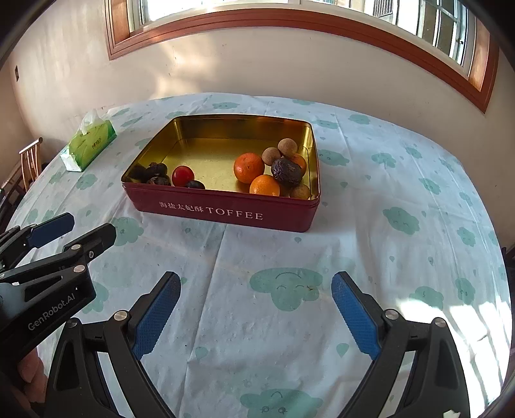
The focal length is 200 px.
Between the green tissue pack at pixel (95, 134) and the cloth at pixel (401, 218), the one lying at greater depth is the green tissue pack.
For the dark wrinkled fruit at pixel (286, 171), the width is 3.7 cm.
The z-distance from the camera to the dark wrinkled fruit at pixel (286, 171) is 21.6 cm.
